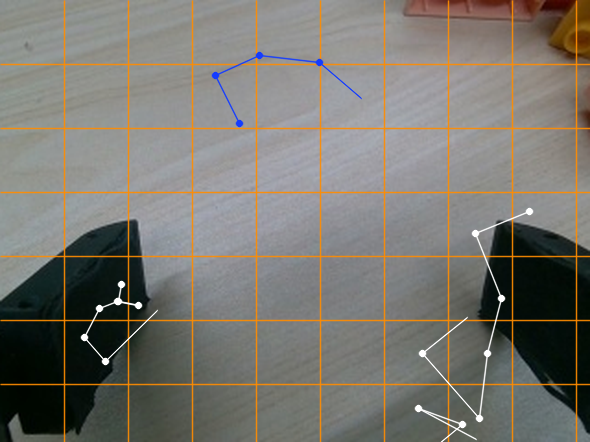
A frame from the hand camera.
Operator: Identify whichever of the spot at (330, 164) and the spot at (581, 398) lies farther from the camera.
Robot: the spot at (330, 164)
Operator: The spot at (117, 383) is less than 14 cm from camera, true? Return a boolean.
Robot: true
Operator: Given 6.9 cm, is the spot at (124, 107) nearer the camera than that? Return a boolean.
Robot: false
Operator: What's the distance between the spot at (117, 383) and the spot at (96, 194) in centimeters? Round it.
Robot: approximately 5 cm
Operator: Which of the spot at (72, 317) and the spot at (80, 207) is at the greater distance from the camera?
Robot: the spot at (80, 207)
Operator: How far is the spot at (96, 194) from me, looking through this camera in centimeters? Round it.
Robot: approximately 12 cm
